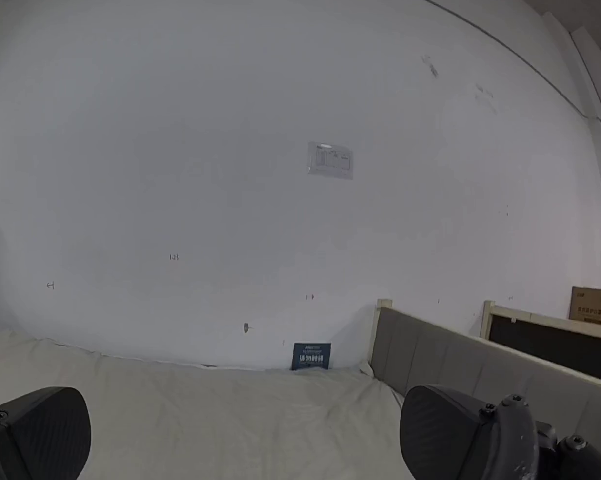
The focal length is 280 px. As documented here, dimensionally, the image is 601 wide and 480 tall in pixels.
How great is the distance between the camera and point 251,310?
1165 mm

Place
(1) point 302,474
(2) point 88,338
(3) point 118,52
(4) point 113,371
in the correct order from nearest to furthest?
(1) point 302,474
(4) point 113,371
(2) point 88,338
(3) point 118,52

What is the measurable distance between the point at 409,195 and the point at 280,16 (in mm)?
1254

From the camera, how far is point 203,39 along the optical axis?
1181mm

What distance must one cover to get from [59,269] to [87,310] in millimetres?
252

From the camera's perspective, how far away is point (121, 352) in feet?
3.299

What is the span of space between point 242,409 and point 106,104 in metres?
1.497

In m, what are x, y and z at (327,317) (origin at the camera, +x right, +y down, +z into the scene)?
(0.131, 0.353, 1.243)

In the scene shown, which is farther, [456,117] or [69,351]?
[456,117]

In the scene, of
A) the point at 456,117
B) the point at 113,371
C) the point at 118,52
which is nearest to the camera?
the point at 113,371

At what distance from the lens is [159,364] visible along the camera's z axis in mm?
957

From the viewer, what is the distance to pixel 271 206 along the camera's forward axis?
121.4cm

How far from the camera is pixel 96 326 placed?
986 millimetres

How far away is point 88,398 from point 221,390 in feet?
1.504

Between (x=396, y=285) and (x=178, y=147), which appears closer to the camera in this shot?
(x=178, y=147)

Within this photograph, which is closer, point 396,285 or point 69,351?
point 69,351

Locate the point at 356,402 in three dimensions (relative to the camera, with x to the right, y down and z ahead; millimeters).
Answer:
(214, 551, 846)

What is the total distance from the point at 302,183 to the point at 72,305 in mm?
1234

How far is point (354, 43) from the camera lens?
1393 millimetres

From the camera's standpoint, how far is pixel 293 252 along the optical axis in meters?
1.224

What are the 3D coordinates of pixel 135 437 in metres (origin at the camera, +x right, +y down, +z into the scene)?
(-0.385, 0.494, 0.478)

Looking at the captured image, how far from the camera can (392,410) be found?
77.0cm

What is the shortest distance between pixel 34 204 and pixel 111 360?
2.949ft
